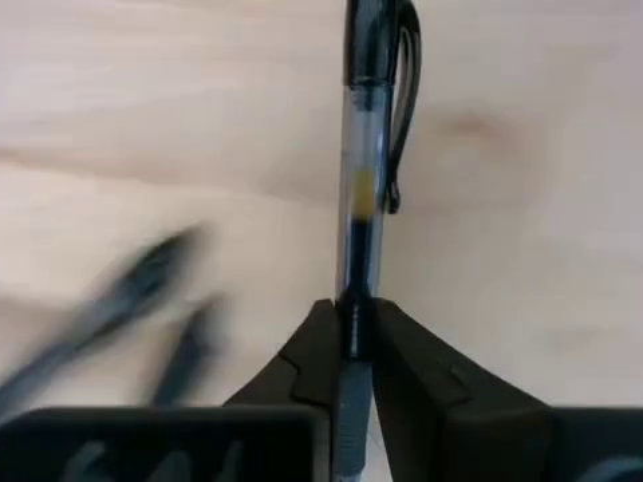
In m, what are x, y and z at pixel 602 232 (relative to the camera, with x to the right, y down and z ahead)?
(0.070, -0.002, 0.109)

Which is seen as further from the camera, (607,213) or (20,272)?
(20,272)

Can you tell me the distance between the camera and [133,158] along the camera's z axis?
120mm

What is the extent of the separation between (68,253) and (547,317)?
0.449ft

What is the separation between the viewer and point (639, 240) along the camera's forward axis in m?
0.109

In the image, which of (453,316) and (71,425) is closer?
(71,425)

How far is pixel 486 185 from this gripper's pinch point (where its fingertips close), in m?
0.048

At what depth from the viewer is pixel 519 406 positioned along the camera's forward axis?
0.057 meters

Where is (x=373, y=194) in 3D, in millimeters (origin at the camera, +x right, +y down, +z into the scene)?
(11, -10, 92)

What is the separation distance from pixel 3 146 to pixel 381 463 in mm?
143

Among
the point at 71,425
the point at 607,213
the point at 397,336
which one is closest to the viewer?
the point at 71,425

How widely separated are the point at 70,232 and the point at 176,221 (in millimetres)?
34

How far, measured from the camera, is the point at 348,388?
92 millimetres

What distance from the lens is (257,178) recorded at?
0.117 m

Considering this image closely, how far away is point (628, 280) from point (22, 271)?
17.2 centimetres

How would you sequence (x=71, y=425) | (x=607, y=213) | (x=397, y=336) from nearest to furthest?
(x=71, y=425)
(x=397, y=336)
(x=607, y=213)

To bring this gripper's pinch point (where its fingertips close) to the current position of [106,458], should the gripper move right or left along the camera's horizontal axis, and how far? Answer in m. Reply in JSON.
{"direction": "left", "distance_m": 0.025}

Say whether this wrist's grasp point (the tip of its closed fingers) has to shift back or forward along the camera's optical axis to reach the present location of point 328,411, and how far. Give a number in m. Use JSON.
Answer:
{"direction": "back", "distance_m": 0.052}

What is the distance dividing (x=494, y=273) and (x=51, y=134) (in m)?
0.129

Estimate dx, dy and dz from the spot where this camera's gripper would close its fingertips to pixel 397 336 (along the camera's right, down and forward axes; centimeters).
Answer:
(0.7, -0.1, -2.6)

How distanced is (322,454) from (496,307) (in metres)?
0.088

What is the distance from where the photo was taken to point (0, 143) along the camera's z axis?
12.3cm

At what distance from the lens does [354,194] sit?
9.2 centimetres

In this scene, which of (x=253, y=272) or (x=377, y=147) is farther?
(x=253, y=272)

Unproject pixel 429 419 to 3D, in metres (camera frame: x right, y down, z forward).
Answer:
(0.015, 0.026, 0.062)

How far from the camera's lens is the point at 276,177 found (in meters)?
0.117

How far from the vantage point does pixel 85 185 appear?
123 millimetres
